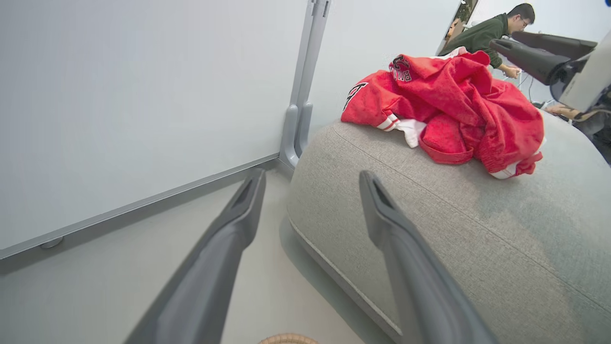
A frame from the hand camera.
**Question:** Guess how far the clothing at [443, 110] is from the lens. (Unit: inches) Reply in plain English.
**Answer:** Measured from the camera, the clothing at [443, 110] is 12.8 in away.

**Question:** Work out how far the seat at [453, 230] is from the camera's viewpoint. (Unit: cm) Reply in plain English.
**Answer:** Measured from the camera, the seat at [453, 230] is 27.9 cm away.

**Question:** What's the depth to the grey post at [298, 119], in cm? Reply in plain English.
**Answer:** From the lens, the grey post at [298, 119] is about 72.3 cm away.

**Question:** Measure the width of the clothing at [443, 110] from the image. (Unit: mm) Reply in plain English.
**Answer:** The clothing at [443, 110] measures 156 mm across.

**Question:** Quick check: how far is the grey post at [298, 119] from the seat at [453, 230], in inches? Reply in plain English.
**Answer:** A straight line from the grey post at [298, 119] to the seat at [453, 230] would be 21.1 in long.

